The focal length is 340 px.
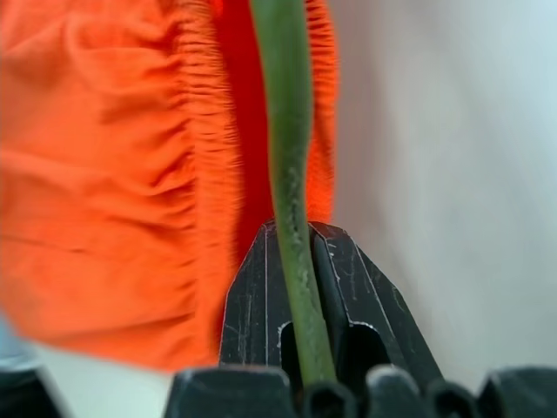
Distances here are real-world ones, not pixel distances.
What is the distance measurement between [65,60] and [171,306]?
11.9cm

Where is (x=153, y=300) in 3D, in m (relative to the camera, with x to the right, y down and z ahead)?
(-0.052, 0.041, 0.147)

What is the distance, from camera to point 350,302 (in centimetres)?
6.2

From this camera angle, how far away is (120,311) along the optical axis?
0.506 feet

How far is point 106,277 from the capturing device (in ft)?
0.52

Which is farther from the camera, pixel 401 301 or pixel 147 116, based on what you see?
pixel 147 116

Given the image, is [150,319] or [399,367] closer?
[399,367]

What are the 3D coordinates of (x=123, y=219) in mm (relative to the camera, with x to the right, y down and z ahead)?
(-68, 6, 152)

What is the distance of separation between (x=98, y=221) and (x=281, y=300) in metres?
0.13

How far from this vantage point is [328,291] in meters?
0.07

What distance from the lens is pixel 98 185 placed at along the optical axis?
0.509 ft

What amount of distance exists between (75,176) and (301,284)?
5.56 inches

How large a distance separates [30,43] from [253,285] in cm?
16.7

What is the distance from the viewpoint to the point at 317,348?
0.195ft

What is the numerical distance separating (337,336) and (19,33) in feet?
0.66

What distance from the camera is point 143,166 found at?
143mm

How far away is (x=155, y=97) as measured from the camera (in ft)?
0.43

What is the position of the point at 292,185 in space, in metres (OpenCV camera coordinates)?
(0.004, -0.004, 0.069)

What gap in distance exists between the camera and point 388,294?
0.07m

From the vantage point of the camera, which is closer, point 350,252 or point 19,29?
point 350,252
